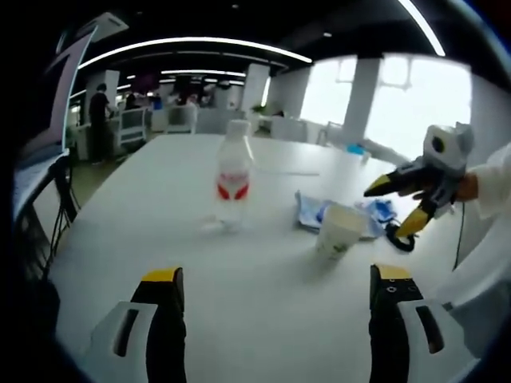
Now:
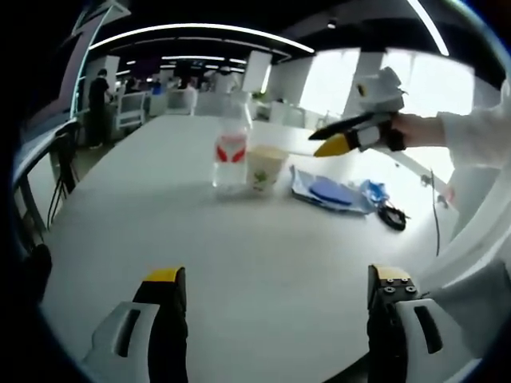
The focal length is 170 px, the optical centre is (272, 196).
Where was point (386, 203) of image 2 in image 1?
[394, 221]
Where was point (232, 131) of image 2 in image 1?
[233, 169]
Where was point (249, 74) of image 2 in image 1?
[249, 87]
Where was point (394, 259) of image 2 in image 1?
hidden
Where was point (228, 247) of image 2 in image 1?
[236, 291]
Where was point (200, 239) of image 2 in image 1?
[207, 283]
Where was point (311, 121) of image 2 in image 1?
[313, 133]
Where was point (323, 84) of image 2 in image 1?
[323, 94]
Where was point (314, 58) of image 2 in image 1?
[312, 68]
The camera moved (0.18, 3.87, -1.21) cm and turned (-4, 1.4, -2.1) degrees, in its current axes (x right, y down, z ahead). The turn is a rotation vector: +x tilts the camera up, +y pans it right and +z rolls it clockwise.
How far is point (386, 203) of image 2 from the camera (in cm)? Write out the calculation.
Match in image 1: (394, 221)
Lens distortion: too large to triangulate
Estimated depth ≈ 44.7 cm
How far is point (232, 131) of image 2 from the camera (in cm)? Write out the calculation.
Match in image 1: (233, 169)
Lens distortion: too large to triangulate
Estimated depth ≈ 23.1 cm
